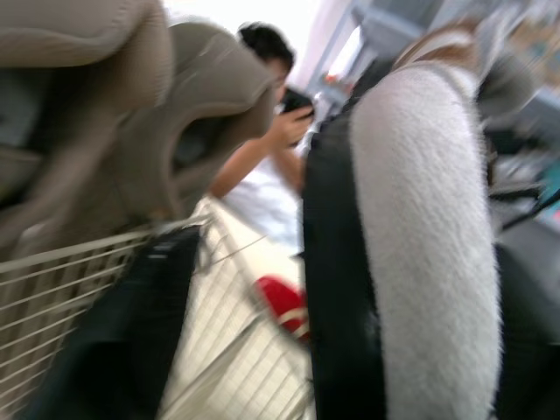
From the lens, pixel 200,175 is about 20.4 centimetres away.
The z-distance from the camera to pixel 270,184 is 101.2 centimetres.
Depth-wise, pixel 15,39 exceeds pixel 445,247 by 2.2 centimetres.
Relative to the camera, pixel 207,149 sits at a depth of 19.9 centimetres.
